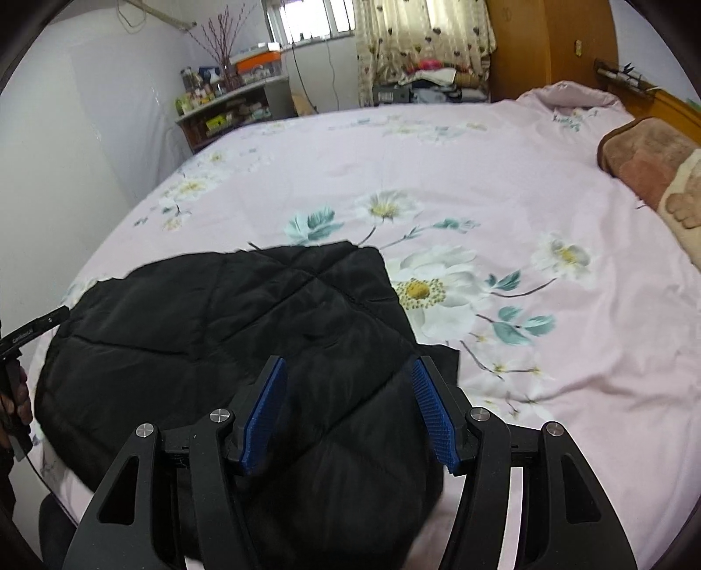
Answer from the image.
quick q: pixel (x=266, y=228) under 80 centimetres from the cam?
Yes
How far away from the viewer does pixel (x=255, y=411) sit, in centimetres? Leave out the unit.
7.7
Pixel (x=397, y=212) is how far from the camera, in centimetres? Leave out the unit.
37.3
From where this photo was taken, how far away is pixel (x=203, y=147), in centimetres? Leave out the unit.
147.1
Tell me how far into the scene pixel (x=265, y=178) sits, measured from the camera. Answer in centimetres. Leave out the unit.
53.5
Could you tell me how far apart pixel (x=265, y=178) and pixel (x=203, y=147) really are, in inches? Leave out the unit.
57.7
